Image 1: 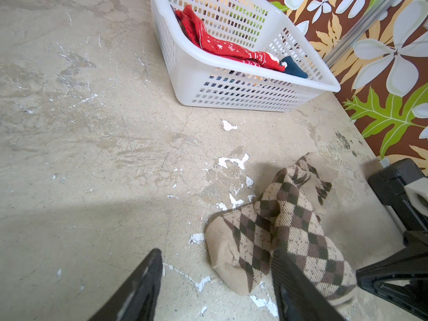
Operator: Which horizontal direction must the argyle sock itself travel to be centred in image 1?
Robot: left
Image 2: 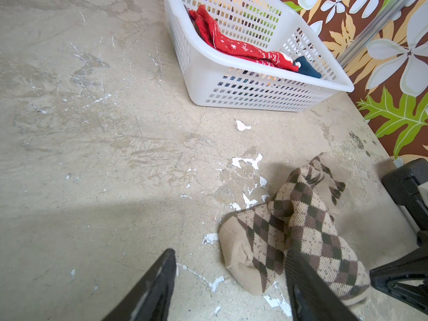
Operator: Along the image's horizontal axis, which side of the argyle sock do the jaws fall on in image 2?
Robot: left
